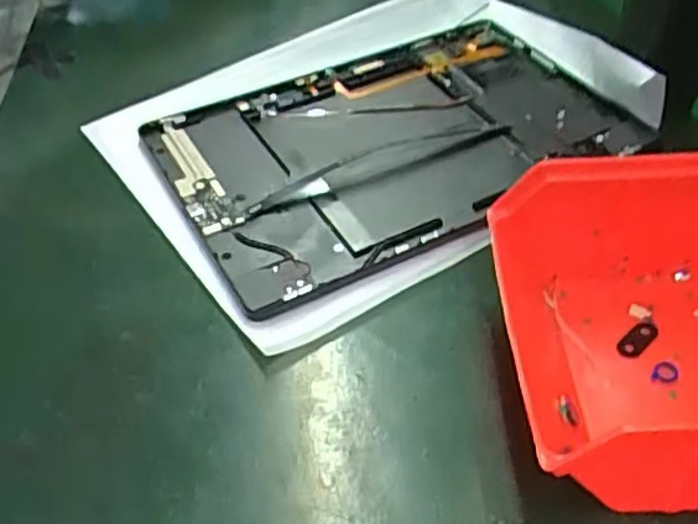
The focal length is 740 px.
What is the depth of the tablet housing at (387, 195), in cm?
39.3
